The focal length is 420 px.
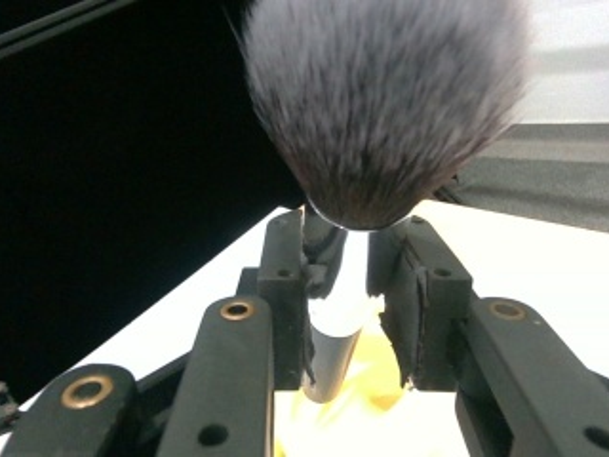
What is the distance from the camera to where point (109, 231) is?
1.094m

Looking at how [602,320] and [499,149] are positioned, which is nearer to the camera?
[602,320]

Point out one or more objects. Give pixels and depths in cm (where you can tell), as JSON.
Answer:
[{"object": "cup", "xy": [351, 391]}, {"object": "bristles", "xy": [379, 98], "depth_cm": 6.0}]

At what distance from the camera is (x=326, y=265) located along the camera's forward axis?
88 mm

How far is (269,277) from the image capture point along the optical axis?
0.250 ft

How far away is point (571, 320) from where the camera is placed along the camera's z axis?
28.6cm

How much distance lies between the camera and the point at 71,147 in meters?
0.996

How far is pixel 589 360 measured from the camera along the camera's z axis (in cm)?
25.4

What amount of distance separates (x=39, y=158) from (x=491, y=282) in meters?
1.015

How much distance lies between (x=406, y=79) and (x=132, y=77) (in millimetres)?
1132

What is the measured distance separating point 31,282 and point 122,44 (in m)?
0.626

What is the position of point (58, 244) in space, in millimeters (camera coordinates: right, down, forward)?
(-617, 40, 1031)

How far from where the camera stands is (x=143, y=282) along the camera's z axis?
1.178m

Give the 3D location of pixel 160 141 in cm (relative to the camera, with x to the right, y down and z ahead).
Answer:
(-38.7, -23.4, 111.3)

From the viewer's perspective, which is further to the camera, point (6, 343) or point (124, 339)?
point (6, 343)

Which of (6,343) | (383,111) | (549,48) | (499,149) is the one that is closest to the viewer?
(383,111)

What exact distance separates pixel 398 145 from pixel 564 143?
1652mm

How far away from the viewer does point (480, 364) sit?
66 mm
